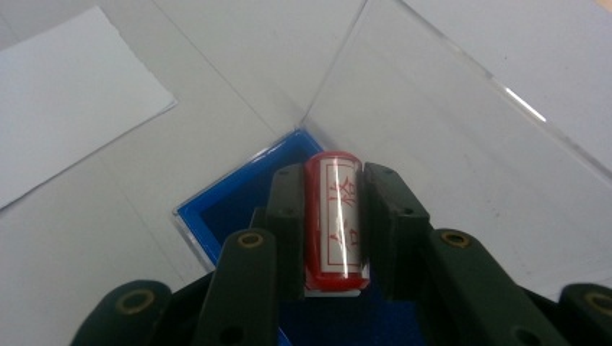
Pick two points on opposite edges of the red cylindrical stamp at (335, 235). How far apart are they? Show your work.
True size: about 4.1 cm
Edge pixels: (334, 152), (337, 290)
Size in the image = sqrt((337 - 334)^2 + (290 - 152)^2) = 138 px
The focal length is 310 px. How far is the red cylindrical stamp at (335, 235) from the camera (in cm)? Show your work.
Distance = focal length * true size / size in the image = 310 * 4.1 / 138 = 9.2 cm
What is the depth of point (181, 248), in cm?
16.7
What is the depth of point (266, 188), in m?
0.168
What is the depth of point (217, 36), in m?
0.227
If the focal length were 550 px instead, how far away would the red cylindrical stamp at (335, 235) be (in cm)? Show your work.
Distance = focal length * true size / size in the image = 550 * 4.1 / 138 = 16.3 cm
